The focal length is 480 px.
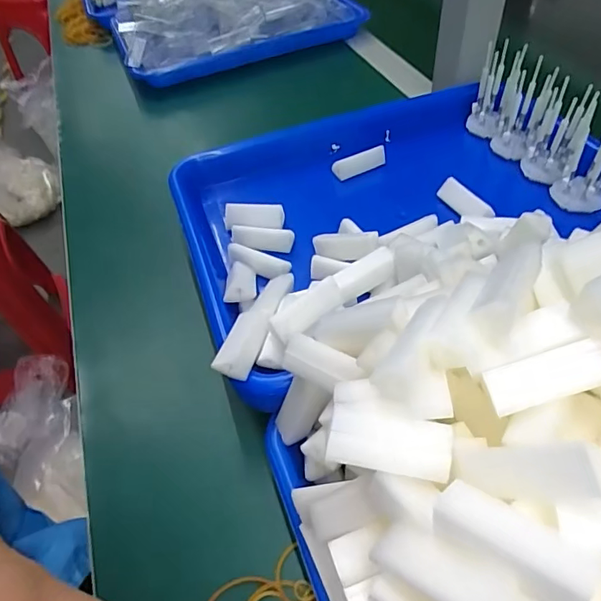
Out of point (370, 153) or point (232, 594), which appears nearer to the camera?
point (232, 594)

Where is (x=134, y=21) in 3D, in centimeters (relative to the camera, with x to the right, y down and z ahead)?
(-22.6, -38.0, 65.4)

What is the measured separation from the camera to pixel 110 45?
75.4 centimetres

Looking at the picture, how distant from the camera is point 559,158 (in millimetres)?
384

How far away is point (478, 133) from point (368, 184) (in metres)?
0.121

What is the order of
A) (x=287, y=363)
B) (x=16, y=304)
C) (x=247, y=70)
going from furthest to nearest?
1. (x=16, y=304)
2. (x=247, y=70)
3. (x=287, y=363)

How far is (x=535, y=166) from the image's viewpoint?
0.399 metres

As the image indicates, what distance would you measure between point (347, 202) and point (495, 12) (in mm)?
235

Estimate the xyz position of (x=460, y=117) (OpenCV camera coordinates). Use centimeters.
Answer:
(15.3, -17.4, 45.8)

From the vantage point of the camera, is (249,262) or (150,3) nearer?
(249,262)

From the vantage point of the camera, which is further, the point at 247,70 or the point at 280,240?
the point at 247,70

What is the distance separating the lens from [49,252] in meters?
1.444

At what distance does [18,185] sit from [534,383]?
184.6 centimetres

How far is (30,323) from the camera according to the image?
105.1 cm

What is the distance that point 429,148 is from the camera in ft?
1.489

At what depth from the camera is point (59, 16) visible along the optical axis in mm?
868

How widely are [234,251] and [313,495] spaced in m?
0.188

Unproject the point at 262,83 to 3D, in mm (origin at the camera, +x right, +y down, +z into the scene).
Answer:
(-49, -285, 629)

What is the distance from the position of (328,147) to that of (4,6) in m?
2.023

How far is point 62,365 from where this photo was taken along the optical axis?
1.127 metres

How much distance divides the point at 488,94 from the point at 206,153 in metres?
0.257

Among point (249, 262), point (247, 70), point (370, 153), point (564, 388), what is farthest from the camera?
point (247, 70)

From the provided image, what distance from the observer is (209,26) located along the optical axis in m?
0.640
